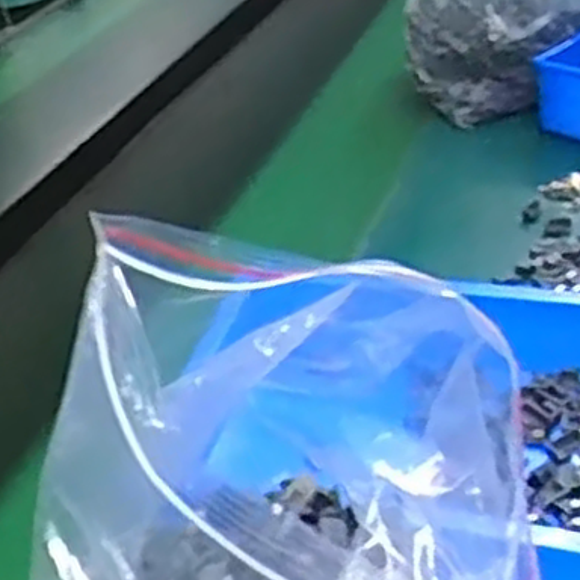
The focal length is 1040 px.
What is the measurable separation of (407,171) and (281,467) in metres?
0.521

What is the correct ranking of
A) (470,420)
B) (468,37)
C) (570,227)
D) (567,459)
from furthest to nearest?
(468,37), (570,227), (567,459), (470,420)

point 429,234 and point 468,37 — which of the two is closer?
point 429,234

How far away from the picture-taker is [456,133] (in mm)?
1006

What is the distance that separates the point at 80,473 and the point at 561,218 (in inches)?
23.13

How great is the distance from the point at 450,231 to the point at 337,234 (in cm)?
10.7

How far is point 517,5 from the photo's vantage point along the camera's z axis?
986 millimetres

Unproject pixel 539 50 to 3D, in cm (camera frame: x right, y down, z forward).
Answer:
(23.2, -22.3, 96.5)

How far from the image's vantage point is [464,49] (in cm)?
100.8

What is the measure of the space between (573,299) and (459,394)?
285 mm

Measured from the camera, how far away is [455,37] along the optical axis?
1.017 meters

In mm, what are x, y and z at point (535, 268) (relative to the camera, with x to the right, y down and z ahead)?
(181, -17, 775)

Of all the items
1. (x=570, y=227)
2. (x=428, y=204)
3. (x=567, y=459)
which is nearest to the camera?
(x=567, y=459)

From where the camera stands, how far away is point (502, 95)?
1.007 meters

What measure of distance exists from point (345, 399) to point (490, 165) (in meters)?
0.582

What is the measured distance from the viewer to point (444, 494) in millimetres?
402

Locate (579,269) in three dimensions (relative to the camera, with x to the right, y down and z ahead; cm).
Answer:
(20.9, -1.5, 76.2)

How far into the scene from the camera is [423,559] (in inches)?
14.64

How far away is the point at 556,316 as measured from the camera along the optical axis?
0.663m

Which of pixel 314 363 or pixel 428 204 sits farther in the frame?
pixel 428 204

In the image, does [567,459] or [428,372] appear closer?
[428,372]

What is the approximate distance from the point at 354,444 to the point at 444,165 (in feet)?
1.866

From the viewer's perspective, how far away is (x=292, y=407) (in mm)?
444
